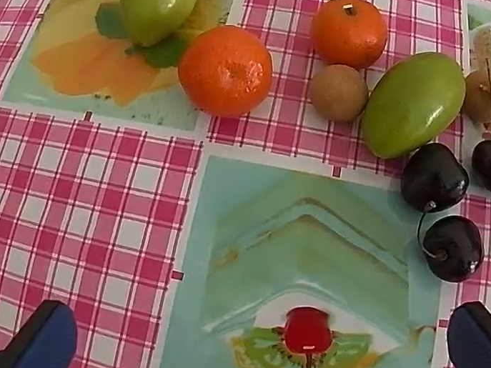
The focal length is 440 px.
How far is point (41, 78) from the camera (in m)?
0.210
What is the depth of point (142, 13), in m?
0.192
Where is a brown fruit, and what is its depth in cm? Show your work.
Location: (339, 93)
Edges: (309, 93), (367, 93)
Span in the image = 367 − 309 = 58 px
Real span ≈ 2.5 cm
Depth = focal length × real span ÷ span in the image = 440 × 2.5 ÷ 58 = 19.0 cm
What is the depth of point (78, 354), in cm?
16.8
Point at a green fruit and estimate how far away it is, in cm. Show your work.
Location: (418, 96)
Edges: (385, 73), (437, 135)
Span in the image = √((437 − 385)² + (135 − 73)²) = 81 px
Real span ≈ 3.4 cm
Depth = focal length × real span ÷ span in the image = 440 × 3.4 ÷ 81 = 18.5 cm
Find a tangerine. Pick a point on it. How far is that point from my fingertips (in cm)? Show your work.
Where the fingertips would meet: at (259, 293), depth ≈ 13.1 cm
Tangerine: at (227, 67), depth ≈ 17.3 cm
Forward = object depth − fingertip depth = 17.3 − 13.1 = 4.2 cm
Right of the fingertips ≈ -1.3 cm
Down from the fingertips ≈ -8.0 cm
Distance = √(forward² + right² + down²) = √(4.2² + (-1.3)² + (-8.0)²) = 9.1 cm
